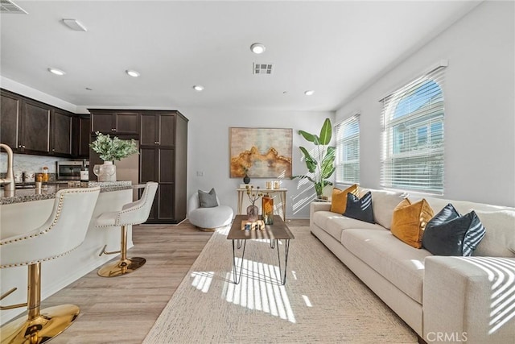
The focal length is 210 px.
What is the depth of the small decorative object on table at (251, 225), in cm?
246.5
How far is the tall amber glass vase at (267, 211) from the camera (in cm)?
272.1
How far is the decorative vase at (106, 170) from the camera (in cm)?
259.6
